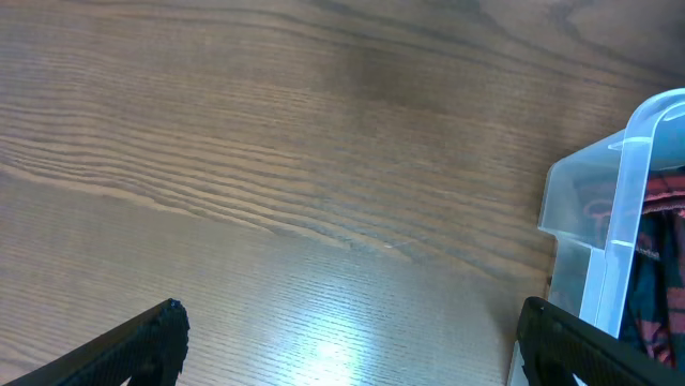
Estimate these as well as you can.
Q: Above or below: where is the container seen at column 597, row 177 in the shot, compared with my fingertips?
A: above
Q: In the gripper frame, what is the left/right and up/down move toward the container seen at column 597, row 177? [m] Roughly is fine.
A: 0.17 to the right and 0.02 down
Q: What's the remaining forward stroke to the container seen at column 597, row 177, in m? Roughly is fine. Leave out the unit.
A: 0.15
